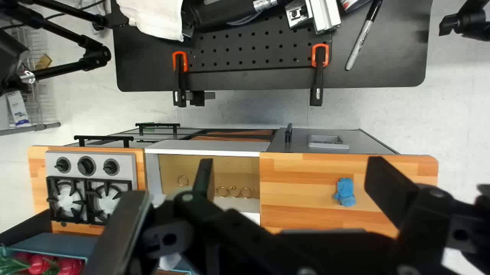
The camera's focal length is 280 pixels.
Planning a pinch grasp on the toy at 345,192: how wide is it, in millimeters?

Roughly 42 mm

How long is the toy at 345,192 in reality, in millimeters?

Roughly 66 mm

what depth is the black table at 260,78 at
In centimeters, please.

Roughly 70.7 cm

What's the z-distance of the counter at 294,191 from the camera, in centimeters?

Roughly 70.8 cm

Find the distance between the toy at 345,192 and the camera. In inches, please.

Roughly 25.5 in

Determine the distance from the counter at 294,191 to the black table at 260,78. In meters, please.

Roughly 0.300 m

